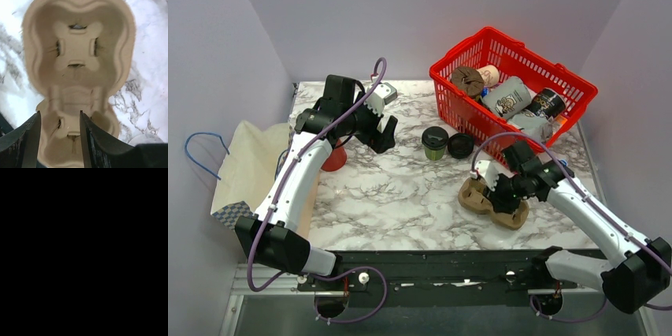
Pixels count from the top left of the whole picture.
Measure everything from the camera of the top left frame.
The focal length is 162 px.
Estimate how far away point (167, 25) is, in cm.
20.7
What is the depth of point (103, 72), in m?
0.187
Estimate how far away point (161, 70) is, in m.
0.232
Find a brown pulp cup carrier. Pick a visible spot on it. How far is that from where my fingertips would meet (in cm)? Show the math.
Where the fingertips would meet: pixel (60, 116), depth ≈ 14.9 cm
Brown pulp cup carrier: pixel (78, 49), depth ≈ 19.4 cm
Forward = object depth - fingertip depth = 19.4 - 14.9 = 4.5 cm
Right of the fingertips ≈ 2.0 cm
Down from the fingertips ≈ -7.4 cm
Distance = √(forward² + right² + down²) = √(4.5² + 2.0² + (-7.4)²) = 8.9 cm
